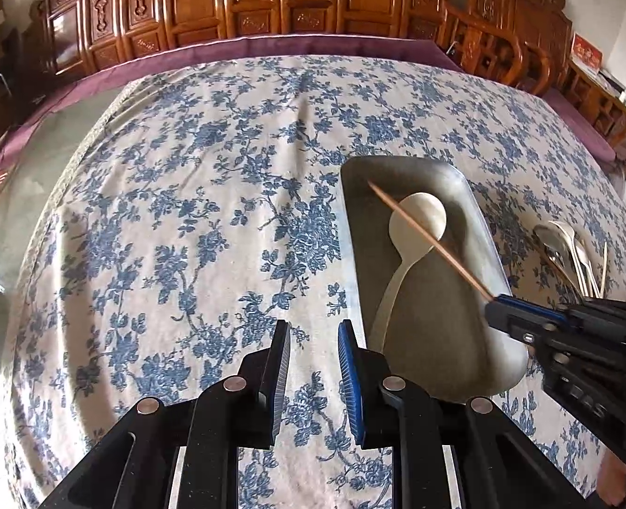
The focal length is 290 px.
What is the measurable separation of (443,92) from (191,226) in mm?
487

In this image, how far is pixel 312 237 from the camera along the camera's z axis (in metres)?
0.263

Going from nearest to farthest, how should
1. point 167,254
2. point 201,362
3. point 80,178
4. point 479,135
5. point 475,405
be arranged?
point 475,405
point 201,362
point 167,254
point 80,178
point 479,135

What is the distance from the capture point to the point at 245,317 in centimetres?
22.2

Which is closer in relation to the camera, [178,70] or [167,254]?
[167,254]

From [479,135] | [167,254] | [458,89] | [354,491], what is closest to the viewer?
[354,491]

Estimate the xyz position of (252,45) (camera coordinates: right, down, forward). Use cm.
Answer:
(-21.3, -73.5, 80.5)

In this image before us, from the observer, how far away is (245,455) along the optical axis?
0.166 metres

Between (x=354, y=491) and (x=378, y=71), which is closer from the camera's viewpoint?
(x=354, y=491)

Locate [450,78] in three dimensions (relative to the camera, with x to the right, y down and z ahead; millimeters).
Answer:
(294, -379, 485)

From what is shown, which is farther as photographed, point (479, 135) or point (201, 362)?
point (479, 135)

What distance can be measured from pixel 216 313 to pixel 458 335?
20.3cm

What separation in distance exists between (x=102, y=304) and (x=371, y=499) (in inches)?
11.20

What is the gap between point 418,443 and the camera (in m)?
0.053

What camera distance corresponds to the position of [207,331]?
21.5 centimetres

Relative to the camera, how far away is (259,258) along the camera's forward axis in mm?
249

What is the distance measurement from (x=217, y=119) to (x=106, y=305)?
285 mm

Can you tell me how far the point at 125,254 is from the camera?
0.247m

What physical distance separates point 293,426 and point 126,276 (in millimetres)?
201

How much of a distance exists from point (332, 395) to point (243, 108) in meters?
0.384

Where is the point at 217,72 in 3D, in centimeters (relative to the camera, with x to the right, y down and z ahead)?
(-18.4, -34.9, 45.2)

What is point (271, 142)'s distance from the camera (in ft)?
1.093

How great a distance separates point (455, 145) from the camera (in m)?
0.349
